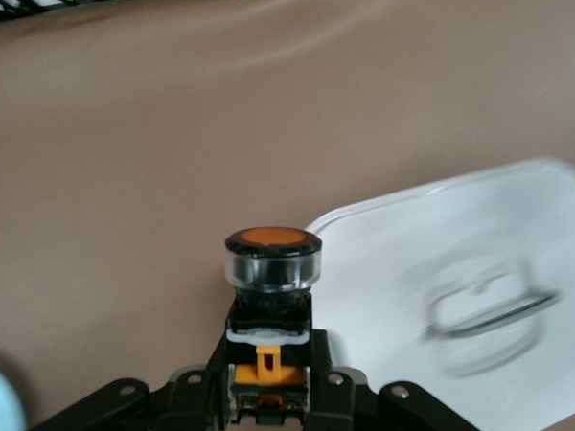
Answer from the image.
<question>How distant is the surface at (503, 8) from the surface at (160, 184)? Measure in cm.</question>
<answer>56.3</answer>
<question>How distant is the surface at (384, 133) from the surface at (155, 341)? Measure in cm.</question>
<answer>37.2</answer>
<question>How distant is the surface at (67, 318) from the surface at (195, 231)? Measure in cm.</question>
<answer>15.4</answer>
<question>Is the surface at (388, 327) located more distant from the camera compared to the surface at (160, 184)? Return a boolean.</question>
<answer>false</answer>
<question>Please tell me the depth of the surface at (195, 231) as seen from the camera. Measure in cm.</question>
<answer>41.7</answer>
<question>Let me know the depth of the surface at (67, 318). Measure in cm.</question>
<answer>37.8</answer>
<question>Can you tell if the surface at (155, 341) is closer to the camera than the surface at (503, 8)? Return a boolean.</question>
<answer>true</answer>
